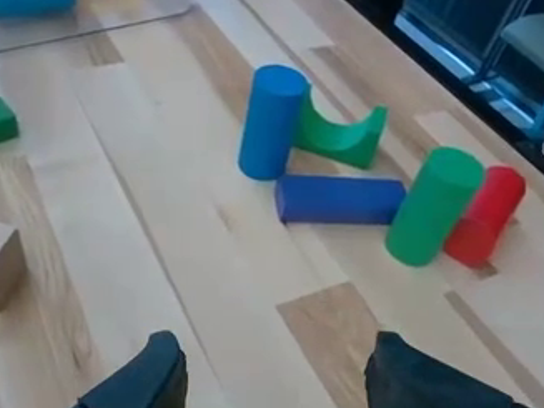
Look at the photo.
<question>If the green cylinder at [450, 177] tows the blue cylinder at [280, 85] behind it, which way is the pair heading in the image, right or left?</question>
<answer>right</answer>
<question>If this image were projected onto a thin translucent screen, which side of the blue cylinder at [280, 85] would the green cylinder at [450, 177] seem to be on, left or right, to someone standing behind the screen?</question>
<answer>left</answer>
